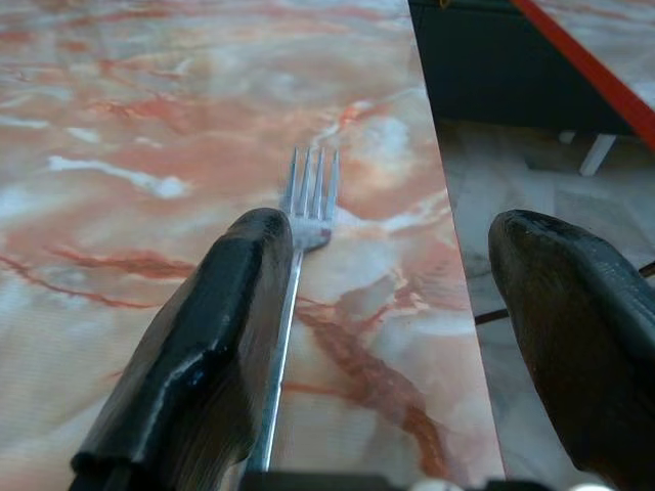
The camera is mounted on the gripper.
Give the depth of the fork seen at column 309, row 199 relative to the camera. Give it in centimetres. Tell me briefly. The depth of the fork seen at column 309, row 199 is 18.8 centimeters.
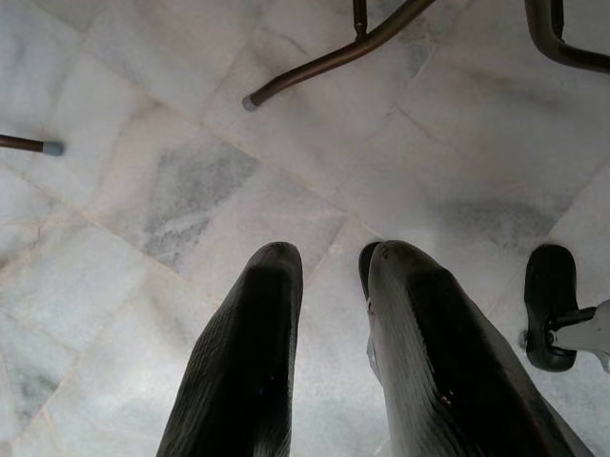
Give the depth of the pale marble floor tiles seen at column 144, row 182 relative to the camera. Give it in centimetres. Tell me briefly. The depth of the pale marble floor tiles seen at column 144, row 182 is 70.3 centimeters.
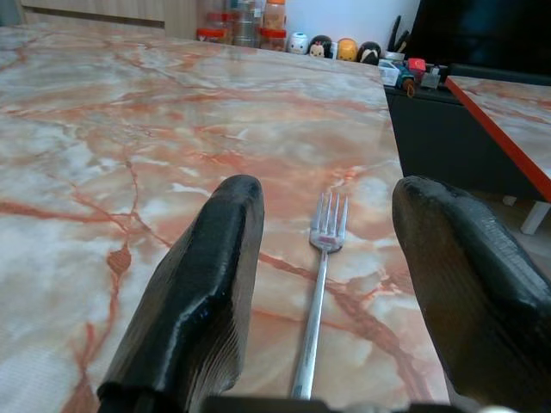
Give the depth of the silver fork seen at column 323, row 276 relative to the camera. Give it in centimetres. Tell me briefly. The depth of the silver fork seen at column 323, row 276 is 21.0 centimeters.
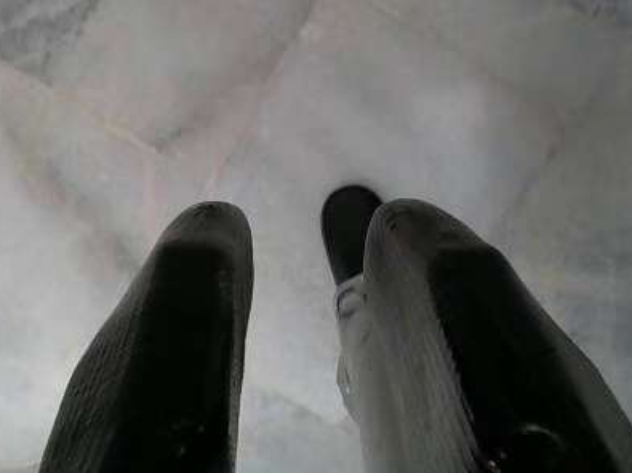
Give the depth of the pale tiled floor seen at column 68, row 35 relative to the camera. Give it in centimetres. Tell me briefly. The depth of the pale tiled floor seen at column 68, row 35 is 66.4 centimeters.
